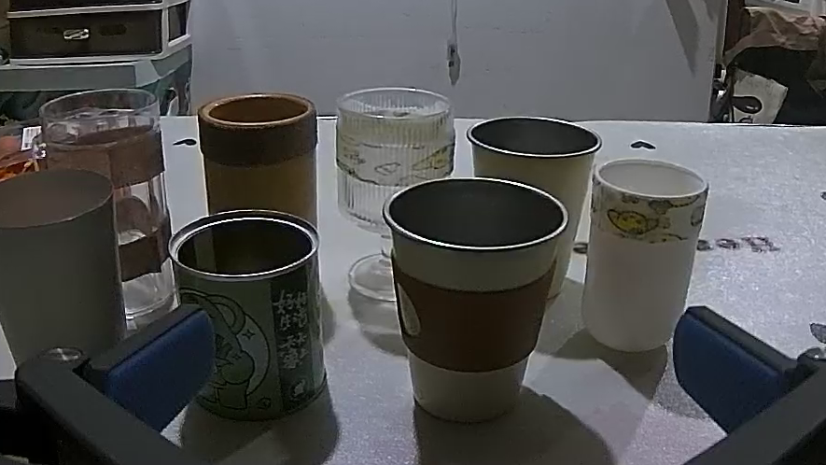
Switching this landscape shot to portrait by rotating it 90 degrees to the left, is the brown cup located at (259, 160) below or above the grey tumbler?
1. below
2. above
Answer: 2.
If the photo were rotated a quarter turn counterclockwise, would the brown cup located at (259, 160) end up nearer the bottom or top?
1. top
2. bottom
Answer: 2.
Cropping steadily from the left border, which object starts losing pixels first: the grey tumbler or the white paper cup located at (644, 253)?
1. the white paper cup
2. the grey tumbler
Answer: 2.
